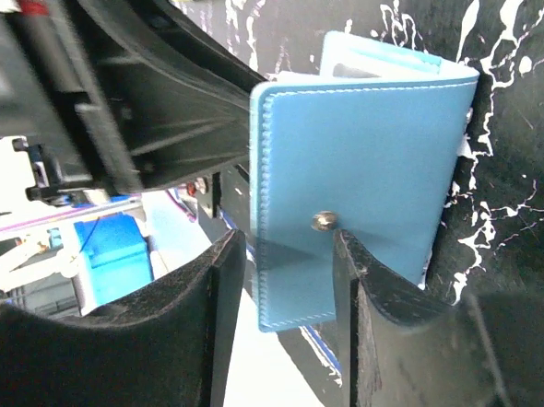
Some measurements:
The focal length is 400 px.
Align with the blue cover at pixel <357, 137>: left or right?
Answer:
Right
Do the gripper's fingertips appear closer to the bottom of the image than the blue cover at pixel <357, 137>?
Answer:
Yes
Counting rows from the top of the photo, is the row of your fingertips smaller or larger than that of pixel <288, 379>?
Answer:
Smaller
